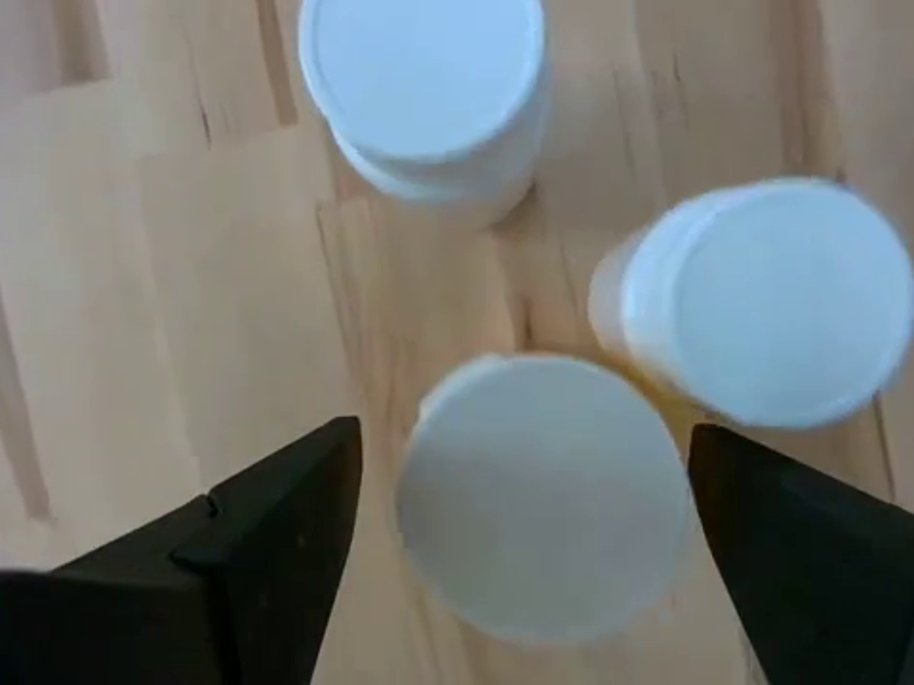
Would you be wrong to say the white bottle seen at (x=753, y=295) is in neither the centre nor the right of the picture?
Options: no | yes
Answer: yes
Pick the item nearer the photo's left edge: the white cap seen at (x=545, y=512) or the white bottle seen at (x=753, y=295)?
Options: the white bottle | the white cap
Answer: the white cap
